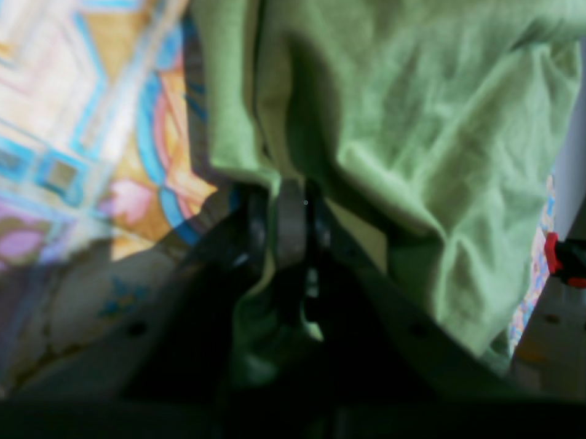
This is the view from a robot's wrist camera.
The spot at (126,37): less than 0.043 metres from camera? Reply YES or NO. NO
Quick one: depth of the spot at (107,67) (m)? 0.091
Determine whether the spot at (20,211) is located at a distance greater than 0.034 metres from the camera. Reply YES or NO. YES
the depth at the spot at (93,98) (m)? 0.089
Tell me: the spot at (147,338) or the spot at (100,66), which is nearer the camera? spot at (147,338)
